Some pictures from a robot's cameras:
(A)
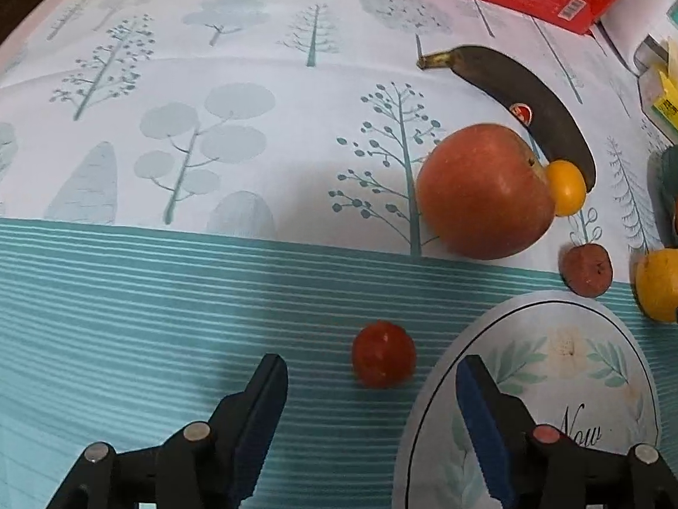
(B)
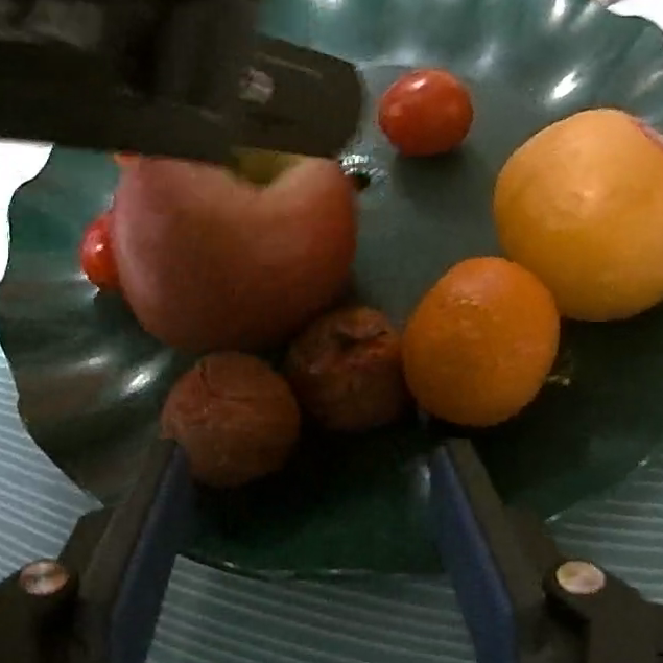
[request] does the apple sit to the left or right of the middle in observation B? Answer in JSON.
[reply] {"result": "left"}
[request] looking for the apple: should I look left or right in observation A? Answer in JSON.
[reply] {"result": "right"}
